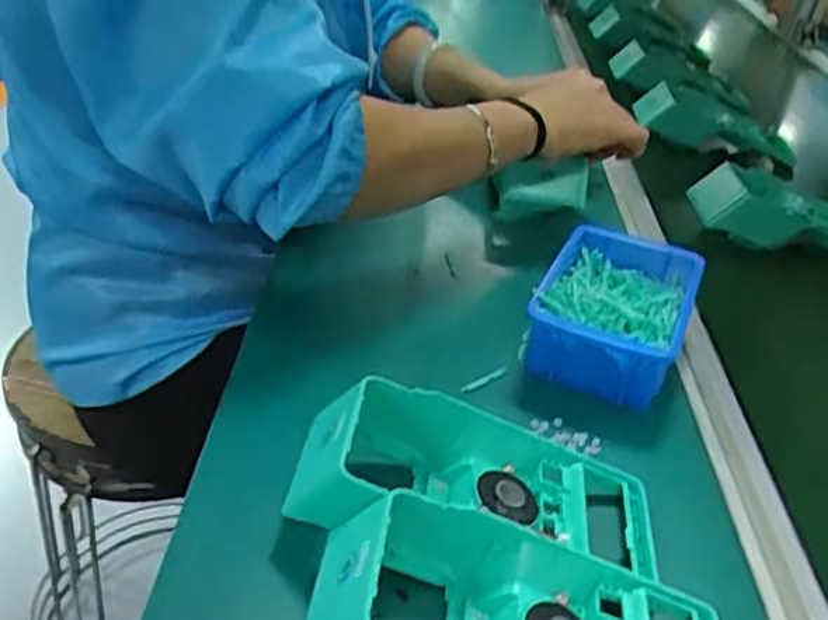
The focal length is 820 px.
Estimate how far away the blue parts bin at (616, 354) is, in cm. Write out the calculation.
Opposite edges: (631, 236), (585, 392)
Actual size ≈ 11.5 cm
Apparent size = √((631 − 585)² + (392 − 236)²) = 163 px
Distance = focal length × actual size / apparent size = 820 × 11.5 / 163 = 57.9 cm
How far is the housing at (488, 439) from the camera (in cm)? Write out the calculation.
Opposite edges: (302, 444), (646, 498)
Actual size ≈ 18.1 cm
Apparent size = √((646 − 302)² + (498 − 444)²) = 348 px
Distance = focal length × actual size / apparent size = 820 × 18.1 / 348 = 42.6 cm
